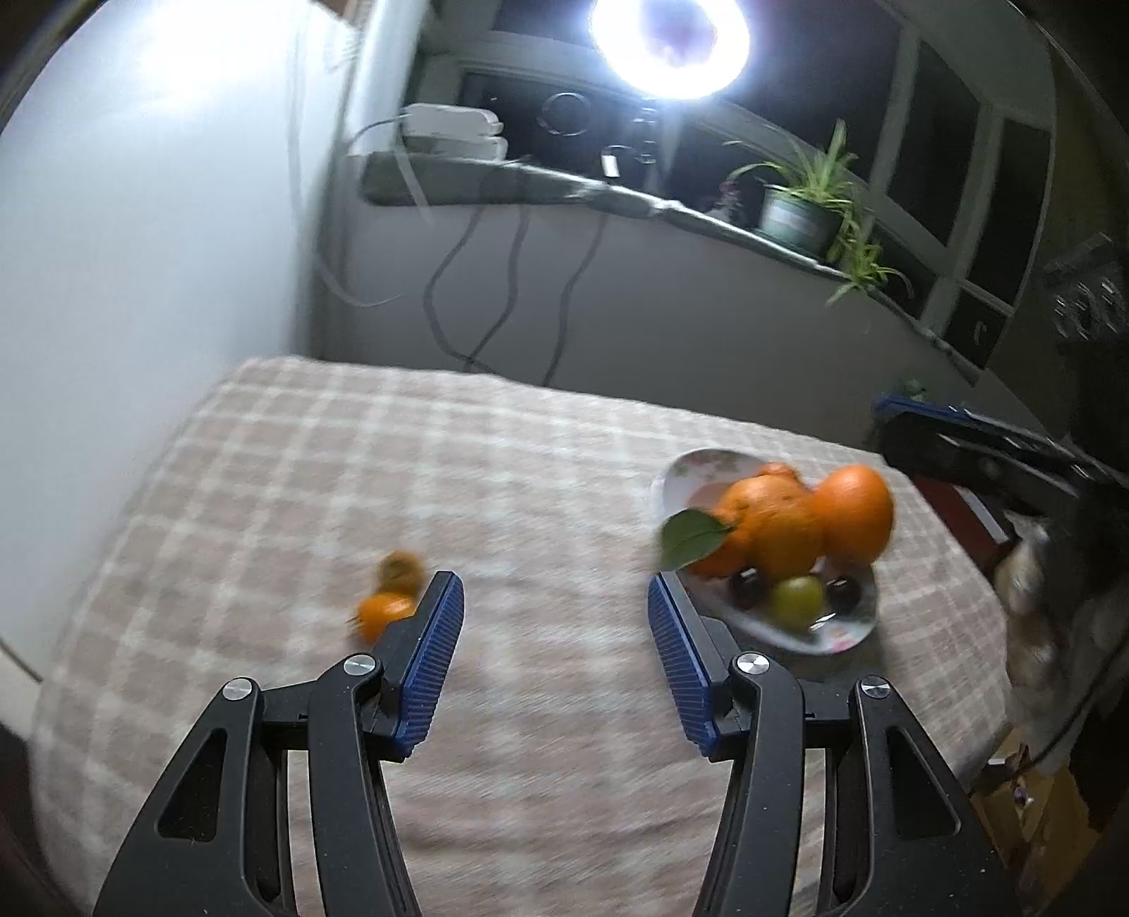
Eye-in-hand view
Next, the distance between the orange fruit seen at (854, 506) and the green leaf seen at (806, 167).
0.779 m
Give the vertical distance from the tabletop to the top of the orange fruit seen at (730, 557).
0.056 m
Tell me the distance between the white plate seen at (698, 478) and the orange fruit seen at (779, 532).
0.089 m
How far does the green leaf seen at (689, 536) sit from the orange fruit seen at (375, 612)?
0.152 m
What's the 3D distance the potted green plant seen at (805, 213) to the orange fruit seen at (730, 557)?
0.723 m
